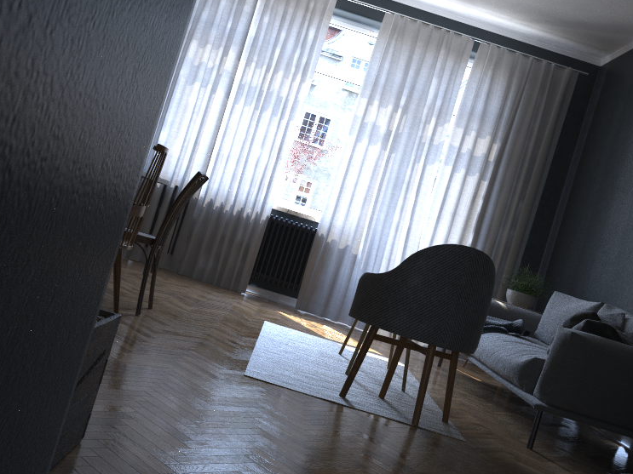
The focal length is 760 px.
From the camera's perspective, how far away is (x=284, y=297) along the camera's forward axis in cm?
685

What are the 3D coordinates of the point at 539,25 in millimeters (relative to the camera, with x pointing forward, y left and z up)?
(6533, -1947, 1843)

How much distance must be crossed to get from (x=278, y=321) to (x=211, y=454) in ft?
11.1

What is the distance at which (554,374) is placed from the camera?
11.5 feet

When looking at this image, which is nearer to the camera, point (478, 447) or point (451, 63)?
point (478, 447)

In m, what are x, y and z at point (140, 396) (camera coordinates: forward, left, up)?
(2.44, 0.57, -0.51)

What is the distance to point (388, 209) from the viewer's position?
668 cm

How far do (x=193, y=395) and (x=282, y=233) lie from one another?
4091 millimetres

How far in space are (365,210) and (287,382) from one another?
3.46m

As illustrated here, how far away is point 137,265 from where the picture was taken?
20.8ft

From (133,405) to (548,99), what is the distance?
546 centimetres

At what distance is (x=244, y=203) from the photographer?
6678 mm

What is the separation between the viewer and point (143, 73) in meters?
1.10

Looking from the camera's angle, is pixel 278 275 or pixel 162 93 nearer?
pixel 162 93

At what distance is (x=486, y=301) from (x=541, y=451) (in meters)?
0.80

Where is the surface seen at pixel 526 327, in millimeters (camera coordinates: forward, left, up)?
(5509, -1539, -660)

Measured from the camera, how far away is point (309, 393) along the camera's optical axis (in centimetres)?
326

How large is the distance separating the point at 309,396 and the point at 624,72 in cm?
453

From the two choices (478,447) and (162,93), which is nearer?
(162,93)

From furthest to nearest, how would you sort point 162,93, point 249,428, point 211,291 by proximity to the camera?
point 211,291 > point 249,428 > point 162,93

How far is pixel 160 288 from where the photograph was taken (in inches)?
210

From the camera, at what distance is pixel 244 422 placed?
2503 mm

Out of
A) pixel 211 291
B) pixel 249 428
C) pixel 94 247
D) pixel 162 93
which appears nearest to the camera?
pixel 94 247
